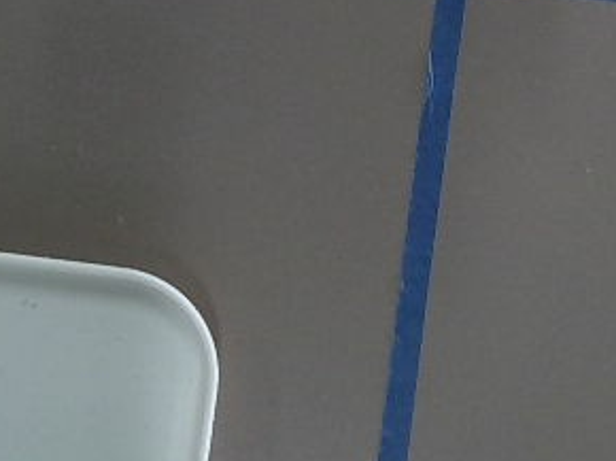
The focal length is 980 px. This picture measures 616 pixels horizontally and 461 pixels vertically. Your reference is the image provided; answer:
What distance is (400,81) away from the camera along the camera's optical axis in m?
0.329

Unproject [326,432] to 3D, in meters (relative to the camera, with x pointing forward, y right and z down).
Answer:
(0.337, 0.006, 0.068)

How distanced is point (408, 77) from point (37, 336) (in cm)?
15.1

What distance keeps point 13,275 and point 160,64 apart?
3.35 inches

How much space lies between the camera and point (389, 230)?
1.093 ft

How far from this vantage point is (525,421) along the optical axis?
1.122 feet

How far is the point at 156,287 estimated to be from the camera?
1.057 feet

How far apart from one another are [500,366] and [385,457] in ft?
0.163

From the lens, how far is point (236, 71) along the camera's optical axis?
325mm

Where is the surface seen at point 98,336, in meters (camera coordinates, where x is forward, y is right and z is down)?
(0.325, -0.070, 0.035)

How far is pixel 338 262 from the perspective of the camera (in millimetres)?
333

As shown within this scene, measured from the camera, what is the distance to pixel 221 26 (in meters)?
0.324

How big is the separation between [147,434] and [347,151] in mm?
116

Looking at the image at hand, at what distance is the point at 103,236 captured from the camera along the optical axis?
0.327m

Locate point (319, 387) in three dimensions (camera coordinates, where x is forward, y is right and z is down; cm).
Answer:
(33.6, 0.4, 5.3)

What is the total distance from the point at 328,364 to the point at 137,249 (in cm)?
7.5

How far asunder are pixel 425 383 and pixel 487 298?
0.116 ft

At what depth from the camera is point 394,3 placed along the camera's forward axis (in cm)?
32.7
